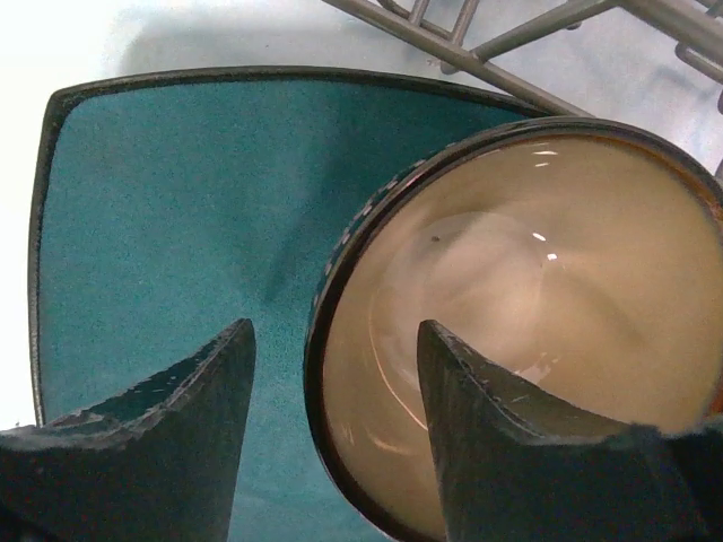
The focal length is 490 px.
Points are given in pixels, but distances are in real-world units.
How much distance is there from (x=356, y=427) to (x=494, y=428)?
60 mm

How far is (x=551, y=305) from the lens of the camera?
159 mm

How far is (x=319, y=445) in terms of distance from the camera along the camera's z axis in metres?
0.112

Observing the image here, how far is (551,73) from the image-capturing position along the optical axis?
0.173m

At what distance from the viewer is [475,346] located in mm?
164

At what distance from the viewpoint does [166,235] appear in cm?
14.1

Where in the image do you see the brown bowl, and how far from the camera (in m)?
[554, 316], 0.159 m

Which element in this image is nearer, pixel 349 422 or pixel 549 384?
pixel 349 422

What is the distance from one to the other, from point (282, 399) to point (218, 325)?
3.5 cm

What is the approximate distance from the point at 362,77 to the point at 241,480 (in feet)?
0.461

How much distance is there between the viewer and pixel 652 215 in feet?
0.407

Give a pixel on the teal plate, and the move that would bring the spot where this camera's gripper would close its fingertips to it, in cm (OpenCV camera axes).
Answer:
[170, 203], offset (-4.7, -3.8, -1.0)

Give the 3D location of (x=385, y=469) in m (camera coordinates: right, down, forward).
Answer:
(0.006, 0.053, 0.130)

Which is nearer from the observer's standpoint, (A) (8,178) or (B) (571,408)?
(B) (571,408)

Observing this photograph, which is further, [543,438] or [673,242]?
[673,242]

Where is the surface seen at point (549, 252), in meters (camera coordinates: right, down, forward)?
(0.058, -0.006, 0.152)

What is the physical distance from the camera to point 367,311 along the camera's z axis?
0.489 feet

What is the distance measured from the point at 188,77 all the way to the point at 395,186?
72 millimetres

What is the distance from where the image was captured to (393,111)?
5.76 inches
